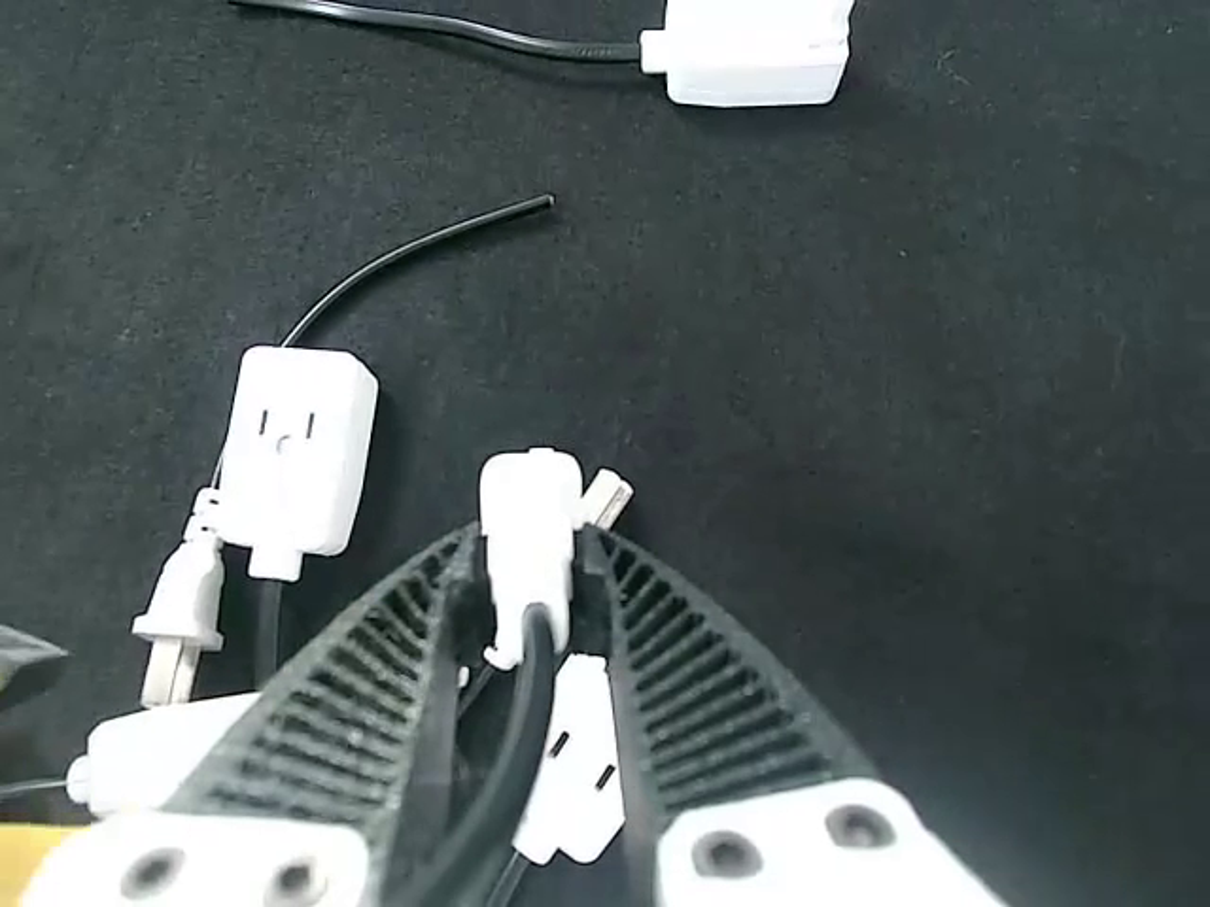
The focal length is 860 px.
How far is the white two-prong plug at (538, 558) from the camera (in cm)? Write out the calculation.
True span ≈ 1.3 cm
Opposite edges: (487, 560), (572, 557)
Apparent span = sqrt((572 - 487)^2 + (560 - 557)^2) = 85 px
Depth = focal length * true span / apparent span = 860 * 1.3 / 85 = 13.2 cm
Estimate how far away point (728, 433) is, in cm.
22.0
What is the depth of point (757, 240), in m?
0.237
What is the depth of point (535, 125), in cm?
25.2
